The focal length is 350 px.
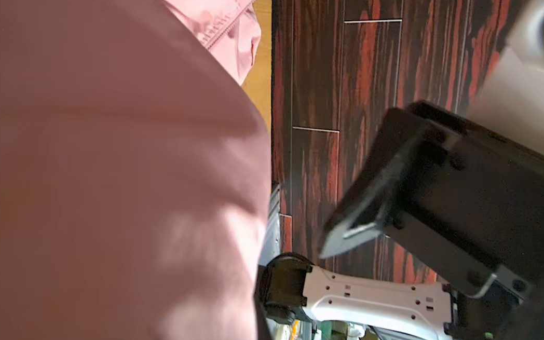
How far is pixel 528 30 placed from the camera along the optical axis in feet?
0.443

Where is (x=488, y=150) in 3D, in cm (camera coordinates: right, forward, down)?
(9.1, 16.0, -0.9)

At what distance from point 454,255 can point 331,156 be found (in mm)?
655

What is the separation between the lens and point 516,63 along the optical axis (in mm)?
149

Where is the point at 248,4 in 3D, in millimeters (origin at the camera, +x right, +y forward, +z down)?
(-28, 394, -185)

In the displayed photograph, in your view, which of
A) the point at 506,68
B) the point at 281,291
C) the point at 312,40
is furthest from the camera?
the point at 312,40

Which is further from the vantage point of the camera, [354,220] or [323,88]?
[323,88]

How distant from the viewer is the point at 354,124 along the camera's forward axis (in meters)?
0.793

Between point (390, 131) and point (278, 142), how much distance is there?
69.0 cm

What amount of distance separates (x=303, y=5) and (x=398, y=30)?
0.649 feet

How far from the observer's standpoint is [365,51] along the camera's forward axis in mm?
736

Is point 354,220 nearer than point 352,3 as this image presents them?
Yes

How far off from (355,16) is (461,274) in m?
0.644

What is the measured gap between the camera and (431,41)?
2.293 feet

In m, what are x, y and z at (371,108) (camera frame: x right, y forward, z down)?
(0.210, 0.771, -0.128)

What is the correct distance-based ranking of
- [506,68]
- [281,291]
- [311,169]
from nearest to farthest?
[506,68] < [281,291] < [311,169]

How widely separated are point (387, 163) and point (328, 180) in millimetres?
690

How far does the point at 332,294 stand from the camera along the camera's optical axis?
55.3 cm

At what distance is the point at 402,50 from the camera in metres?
0.718

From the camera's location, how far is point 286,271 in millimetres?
600

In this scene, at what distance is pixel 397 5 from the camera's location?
0.693m

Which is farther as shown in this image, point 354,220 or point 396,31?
point 396,31

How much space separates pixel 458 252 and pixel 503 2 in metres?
0.656
